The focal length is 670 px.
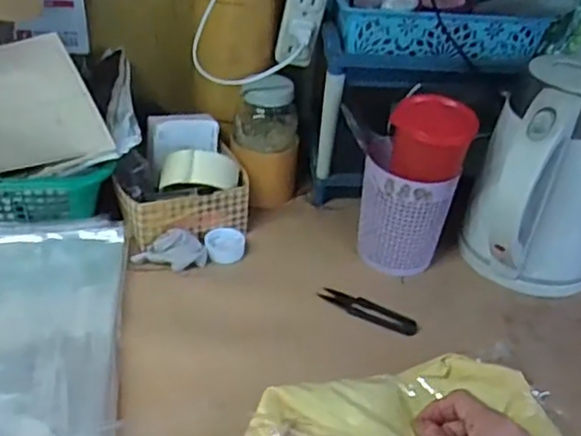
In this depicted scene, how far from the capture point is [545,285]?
2.223 feet

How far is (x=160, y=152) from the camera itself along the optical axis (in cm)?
73.6

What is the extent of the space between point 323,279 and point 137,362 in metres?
0.212

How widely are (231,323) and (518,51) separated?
434 mm

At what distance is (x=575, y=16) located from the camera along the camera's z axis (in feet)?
2.327

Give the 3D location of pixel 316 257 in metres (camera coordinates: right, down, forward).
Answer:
(0.028, 0.042, 0.720)

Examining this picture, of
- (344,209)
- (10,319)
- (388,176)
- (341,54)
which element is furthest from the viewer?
(344,209)

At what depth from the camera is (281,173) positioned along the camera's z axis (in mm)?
774

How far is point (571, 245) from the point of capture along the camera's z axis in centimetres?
66.7

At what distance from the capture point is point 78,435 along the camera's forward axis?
1.560 ft

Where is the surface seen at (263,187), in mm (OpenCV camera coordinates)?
(-31, -35, 768)

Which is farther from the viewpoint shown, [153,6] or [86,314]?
[153,6]

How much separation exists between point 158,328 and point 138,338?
0.022 meters

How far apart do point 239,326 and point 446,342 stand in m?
0.194

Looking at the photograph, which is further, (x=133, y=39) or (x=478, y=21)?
(x=133, y=39)

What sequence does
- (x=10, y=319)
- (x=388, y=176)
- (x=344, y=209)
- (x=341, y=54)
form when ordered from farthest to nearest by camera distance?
(x=344, y=209), (x=341, y=54), (x=388, y=176), (x=10, y=319)

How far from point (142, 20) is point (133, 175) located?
0.218 metres

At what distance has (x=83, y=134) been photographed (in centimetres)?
63.8

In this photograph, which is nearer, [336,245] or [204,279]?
[204,279]

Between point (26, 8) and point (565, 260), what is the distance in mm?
559

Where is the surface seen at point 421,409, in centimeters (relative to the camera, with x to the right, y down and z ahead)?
(10.3, 15.0, 52.3)

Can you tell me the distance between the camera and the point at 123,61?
0.776m

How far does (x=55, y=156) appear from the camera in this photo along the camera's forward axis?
649mm
